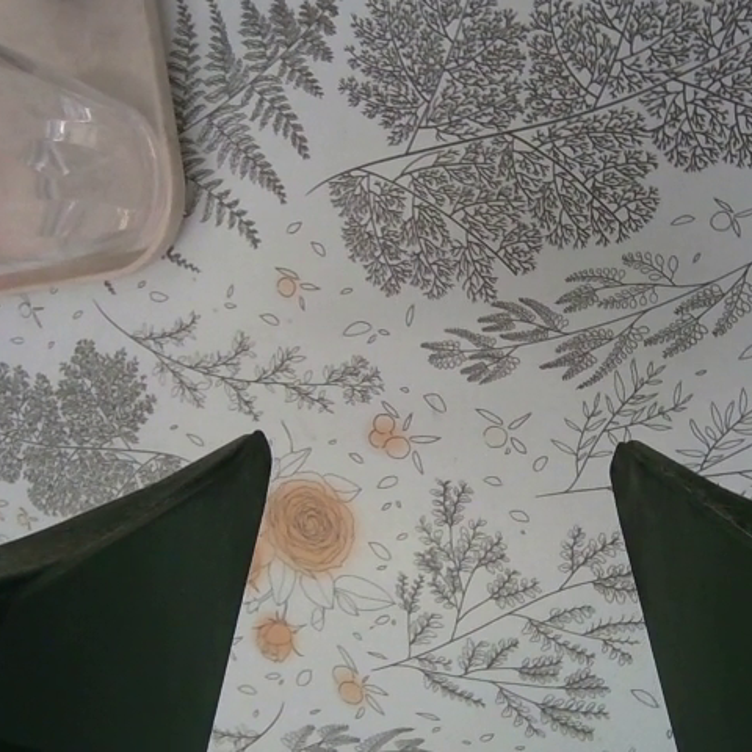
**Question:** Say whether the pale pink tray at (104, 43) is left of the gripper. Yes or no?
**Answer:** yes

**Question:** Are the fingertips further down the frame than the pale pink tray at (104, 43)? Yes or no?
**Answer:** yes

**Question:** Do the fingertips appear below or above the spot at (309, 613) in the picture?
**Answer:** above

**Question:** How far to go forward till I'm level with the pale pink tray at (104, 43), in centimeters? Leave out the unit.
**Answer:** 16.1

